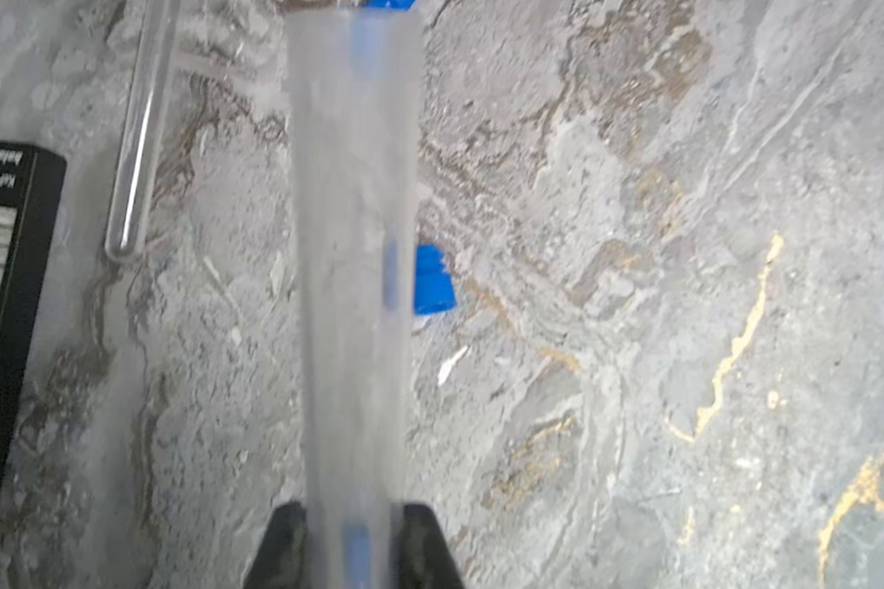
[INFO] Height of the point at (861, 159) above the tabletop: 0 inches.
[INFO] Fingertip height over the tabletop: 4 inches.
